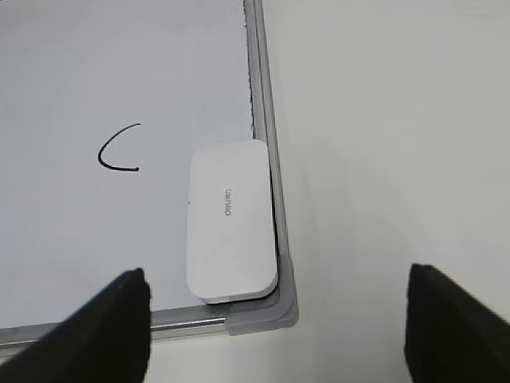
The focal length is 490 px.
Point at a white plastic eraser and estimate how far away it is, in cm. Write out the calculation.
Location: (232, 265)
Endpoints: (188, 225), (272, 218)
Span in pixels = sqrt((272 - 188)**2 + (225 - 218)**2) = 84 px
True span ~ 6.0 cm
Distance = focal length * true span / span in pixels = 490 * 6.0 / 84 = 35.0 cm
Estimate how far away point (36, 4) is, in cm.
58.3
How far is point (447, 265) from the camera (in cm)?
35.0
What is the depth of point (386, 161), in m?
0.41
